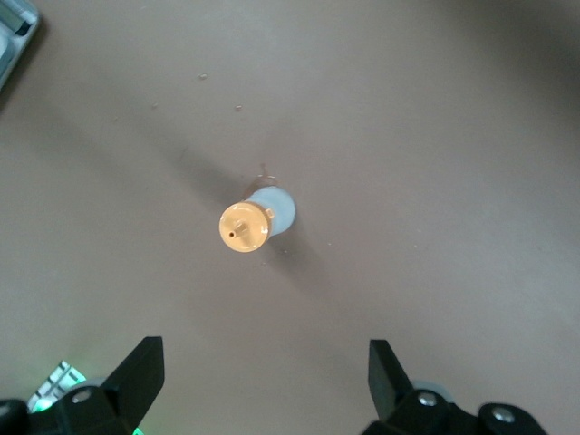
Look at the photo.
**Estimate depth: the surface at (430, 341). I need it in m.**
0.522 m

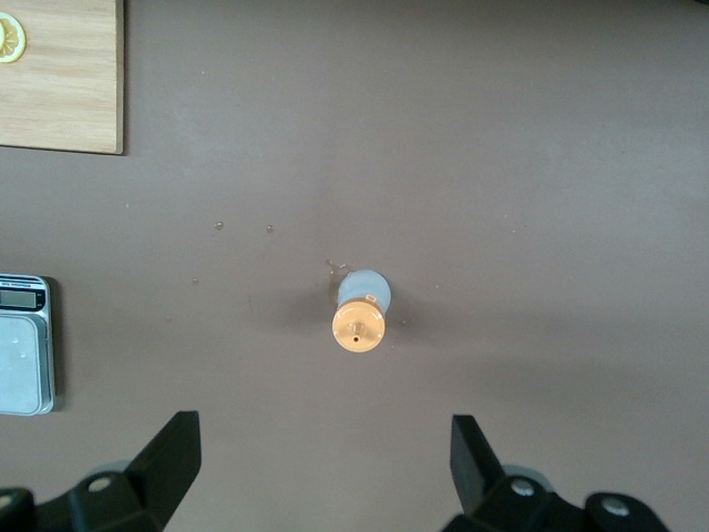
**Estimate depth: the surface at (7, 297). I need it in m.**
0.592 m

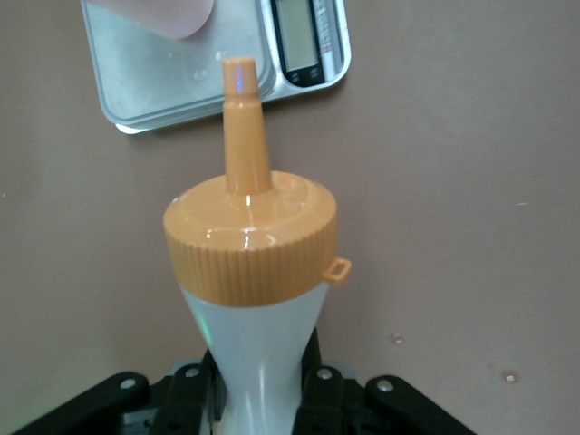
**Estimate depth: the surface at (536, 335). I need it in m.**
0.257 m

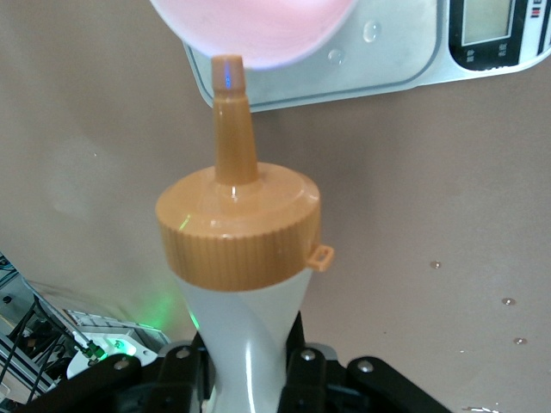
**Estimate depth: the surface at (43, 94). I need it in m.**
0.313 m

